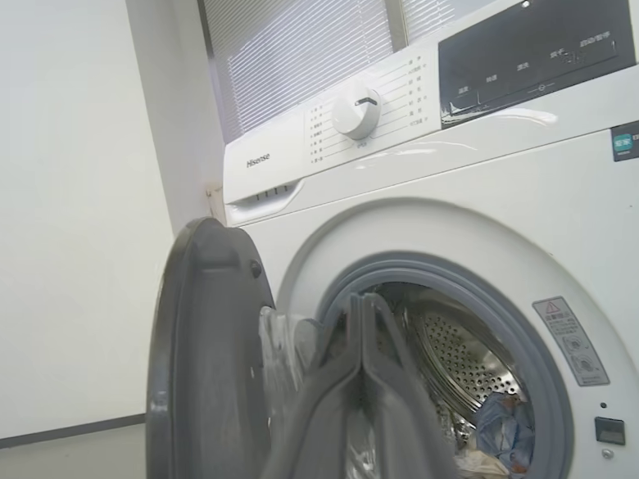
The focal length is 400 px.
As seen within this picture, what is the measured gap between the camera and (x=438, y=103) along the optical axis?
1.203ft

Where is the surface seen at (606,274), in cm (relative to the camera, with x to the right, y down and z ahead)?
(21.1, 2.5, 27.6)

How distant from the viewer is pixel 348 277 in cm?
47.5

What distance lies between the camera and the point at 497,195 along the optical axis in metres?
0.328

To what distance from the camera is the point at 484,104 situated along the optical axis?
0.337 metres

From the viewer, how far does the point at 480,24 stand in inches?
13.73

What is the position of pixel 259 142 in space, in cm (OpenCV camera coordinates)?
(-7.9, -12.5, 54.4)

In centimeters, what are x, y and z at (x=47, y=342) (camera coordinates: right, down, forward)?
(-97.1, 37.0, 145.0)

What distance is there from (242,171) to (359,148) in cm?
20.5

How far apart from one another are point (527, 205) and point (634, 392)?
164mm

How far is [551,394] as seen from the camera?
0.324 m

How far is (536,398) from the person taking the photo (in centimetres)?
33.6

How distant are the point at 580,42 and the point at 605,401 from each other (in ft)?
0.914

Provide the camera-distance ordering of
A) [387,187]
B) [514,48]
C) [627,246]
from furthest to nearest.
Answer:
[387,187]
[514,48]
[627,246]

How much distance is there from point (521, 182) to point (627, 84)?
93mm

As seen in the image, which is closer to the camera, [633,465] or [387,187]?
[633,465]

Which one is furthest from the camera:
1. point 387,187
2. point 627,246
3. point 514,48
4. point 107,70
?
point 107,70

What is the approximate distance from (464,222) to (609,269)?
0.402ft

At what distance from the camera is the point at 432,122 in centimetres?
37.0

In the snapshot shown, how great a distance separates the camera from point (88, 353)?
1.458 meters

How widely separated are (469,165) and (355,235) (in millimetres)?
158

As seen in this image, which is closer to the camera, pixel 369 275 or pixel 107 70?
pixel 369 275
